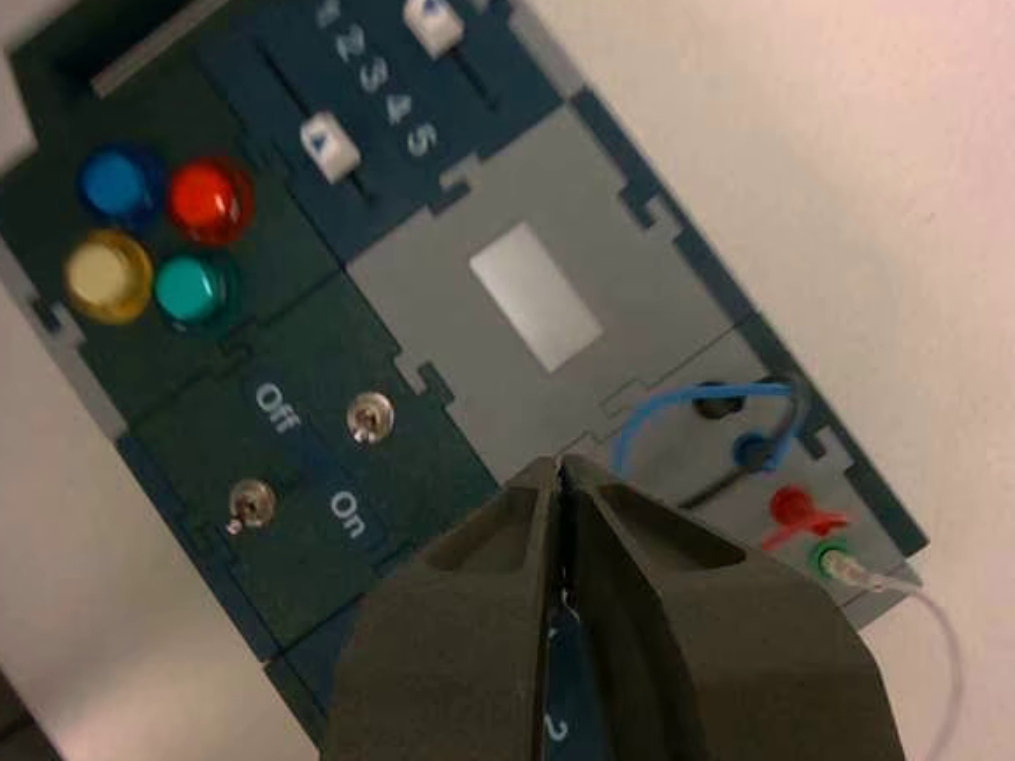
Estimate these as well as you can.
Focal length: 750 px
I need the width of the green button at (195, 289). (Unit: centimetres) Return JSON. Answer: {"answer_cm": 2.5}
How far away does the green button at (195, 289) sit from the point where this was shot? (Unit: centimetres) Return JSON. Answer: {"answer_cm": 26.4}
